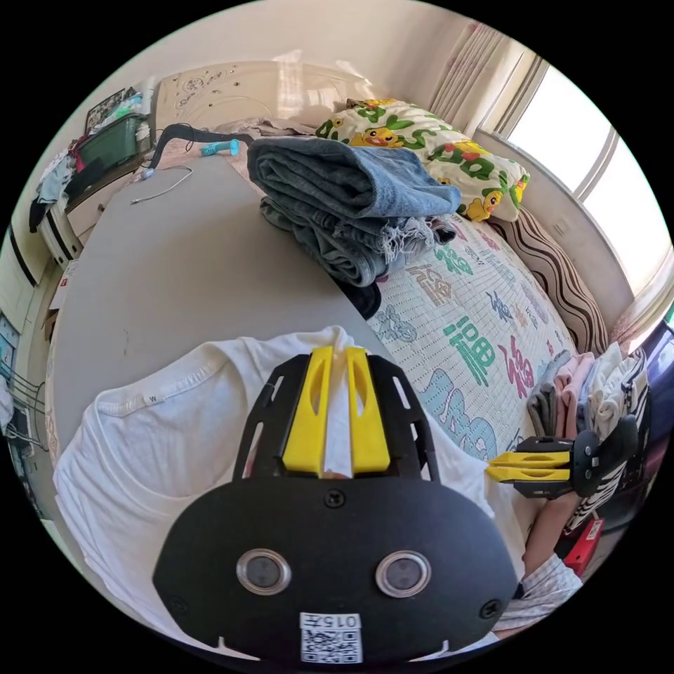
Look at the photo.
Not the pixel distance, the real one: how far is pixel (478,492) from pixel (204,312)? Tell me briefly. -> Straight-line distance, pixel (478,492) to pixel (204,312): 39.2 cm.
How far apart, point to point, are pixel (244,369) and pixel (311,188)? Answer in a sentence. -> Going straight from pixel (244,369) to pixel (311,188) covers 20.3 cm.
Give me the range from the camera to pixel (244,369). Answer in a sentence. -> Pixel (244,369) has a depth from the camera of 16.4 cm.
Depth of pixel (311,188) from the viewer? Answer in a sentence. -> Pixel (311,188) has a depth from the camera of 17.9 cm.
Would you say pixel (478,492) or pixel (376,181) is farther from the camera? Answer in a sentence. -> Between pixel (478,492) and pixel (376,181), the more distant from the lens is pixel (478,492).
Could you estimate how far pixel (484,472) is from the camera? Answer in a sentence. -> The estimated depth of pixel (484,472) from the camera is 17.7 cm.
Say the depth of pixel (204,312). Answer in a sentence. -> From the lens, pixel (204,312) is about 19.4 cm away.
